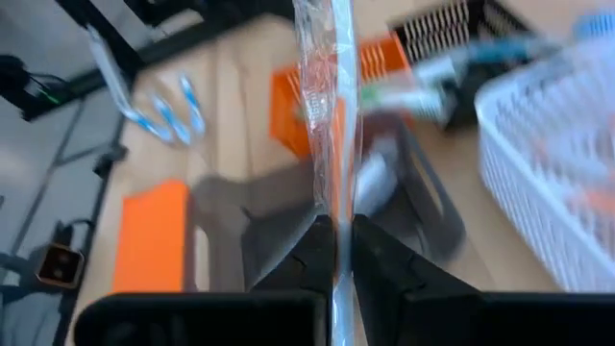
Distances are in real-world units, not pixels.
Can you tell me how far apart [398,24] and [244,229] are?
0.944 feet

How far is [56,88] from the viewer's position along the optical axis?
0.660 m

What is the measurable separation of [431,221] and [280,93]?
22.4 cm

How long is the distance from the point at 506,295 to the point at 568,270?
0.210 m

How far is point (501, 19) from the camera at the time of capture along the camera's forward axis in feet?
1.057

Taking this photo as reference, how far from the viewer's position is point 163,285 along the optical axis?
0.321m

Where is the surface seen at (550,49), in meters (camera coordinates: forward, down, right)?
(0.256, -0.104, 0.201)

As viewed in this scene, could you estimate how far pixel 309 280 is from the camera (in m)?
0.061

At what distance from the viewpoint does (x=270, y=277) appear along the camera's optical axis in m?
0.064

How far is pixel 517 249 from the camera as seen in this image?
0.236m

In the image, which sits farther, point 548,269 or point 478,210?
point 478,210

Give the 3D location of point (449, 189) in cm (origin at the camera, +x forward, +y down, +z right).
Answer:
(28.1, 1.4, 12.7)

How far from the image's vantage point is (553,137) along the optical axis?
0.879 feet

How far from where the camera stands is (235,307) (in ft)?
0.113

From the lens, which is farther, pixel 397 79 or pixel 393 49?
pixel 393 49

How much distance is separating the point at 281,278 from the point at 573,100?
0.289m

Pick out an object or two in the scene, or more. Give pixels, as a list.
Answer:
- wrapped toothbrush (332, 115)

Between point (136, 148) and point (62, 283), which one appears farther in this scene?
point (136, 148)
